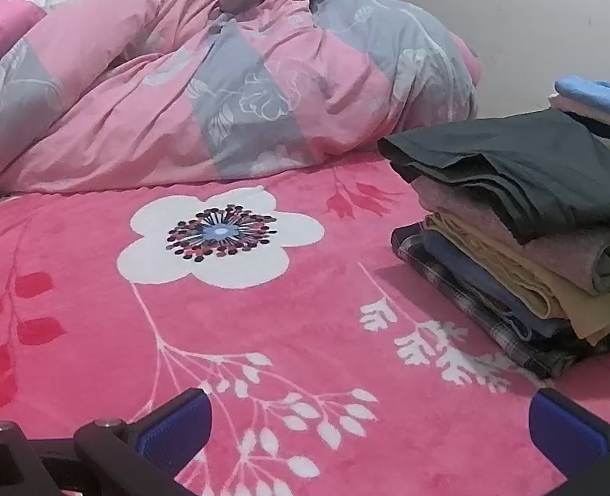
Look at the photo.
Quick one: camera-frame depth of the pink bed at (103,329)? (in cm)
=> 40.6 centimeters
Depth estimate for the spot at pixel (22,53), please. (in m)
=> 0.616 meters
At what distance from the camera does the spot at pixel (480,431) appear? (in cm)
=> 30.2 centimeters
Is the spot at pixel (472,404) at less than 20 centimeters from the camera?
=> No
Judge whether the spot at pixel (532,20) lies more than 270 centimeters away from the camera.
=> No
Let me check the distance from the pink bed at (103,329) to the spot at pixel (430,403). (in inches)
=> 11.1 inches
